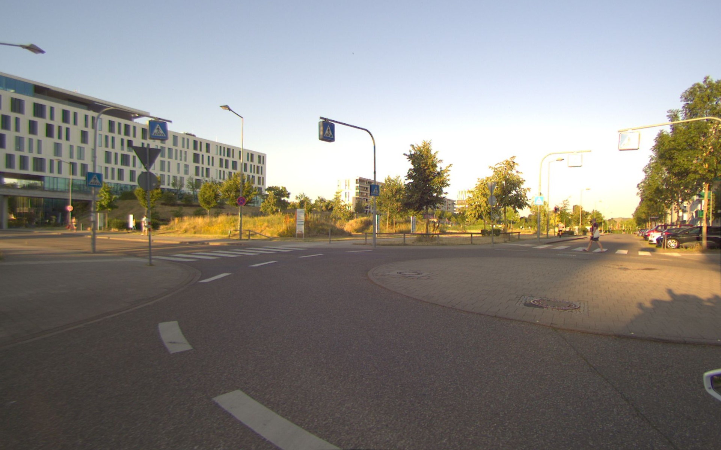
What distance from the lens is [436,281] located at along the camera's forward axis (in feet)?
29.7

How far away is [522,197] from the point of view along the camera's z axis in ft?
99.7

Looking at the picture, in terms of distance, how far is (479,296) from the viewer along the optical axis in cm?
743

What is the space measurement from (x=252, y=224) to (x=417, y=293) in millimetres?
29347

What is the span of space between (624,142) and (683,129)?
17.4ft

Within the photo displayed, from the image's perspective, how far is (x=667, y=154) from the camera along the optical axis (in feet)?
68.1

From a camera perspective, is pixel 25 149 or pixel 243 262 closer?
pixel 243 262

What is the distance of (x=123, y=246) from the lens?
20218mm

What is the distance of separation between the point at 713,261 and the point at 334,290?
17.5 metres

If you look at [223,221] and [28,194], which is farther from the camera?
[28,194]

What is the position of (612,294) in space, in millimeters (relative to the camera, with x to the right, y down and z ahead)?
(5229, 1359, 7765)

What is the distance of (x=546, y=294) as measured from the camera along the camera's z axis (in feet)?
25.3

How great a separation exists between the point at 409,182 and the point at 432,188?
170cm

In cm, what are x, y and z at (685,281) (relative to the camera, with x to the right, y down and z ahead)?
(822, 133, 942)

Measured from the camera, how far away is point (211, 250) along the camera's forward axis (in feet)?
58.8

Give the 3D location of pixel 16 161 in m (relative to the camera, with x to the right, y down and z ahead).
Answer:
(-66.71, -12.35, 71.20)

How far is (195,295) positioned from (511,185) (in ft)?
93.1

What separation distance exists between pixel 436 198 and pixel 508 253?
28.4ft

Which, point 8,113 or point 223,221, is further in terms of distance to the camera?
point 8,113

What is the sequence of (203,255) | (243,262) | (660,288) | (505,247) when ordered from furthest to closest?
1. (505,247)
2. (203,255)
3. (243,262)
4. (660,288)

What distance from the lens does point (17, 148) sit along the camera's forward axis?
7147 cm

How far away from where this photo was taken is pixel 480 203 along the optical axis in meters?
41.3

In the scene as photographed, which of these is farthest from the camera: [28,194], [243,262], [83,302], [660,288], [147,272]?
[28,194]
